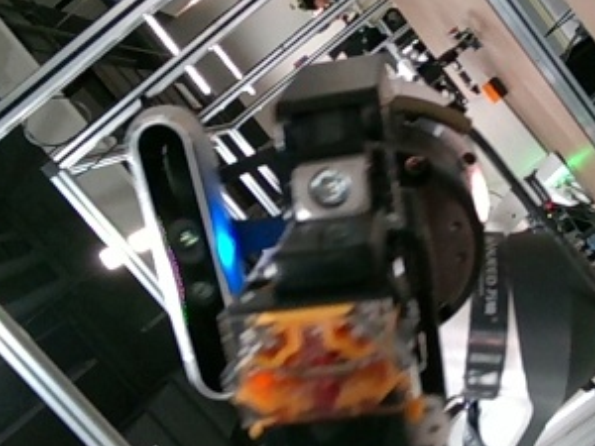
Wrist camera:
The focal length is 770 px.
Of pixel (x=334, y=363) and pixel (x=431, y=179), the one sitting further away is pixel (x=431, y=179).
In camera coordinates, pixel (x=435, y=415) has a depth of twenty centimetres.
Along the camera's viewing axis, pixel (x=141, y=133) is thirty centimetres out.
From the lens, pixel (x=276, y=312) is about nineteen centimetres away.
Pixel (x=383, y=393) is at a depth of eighteen centimetres.
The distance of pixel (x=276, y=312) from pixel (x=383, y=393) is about three centimetres.
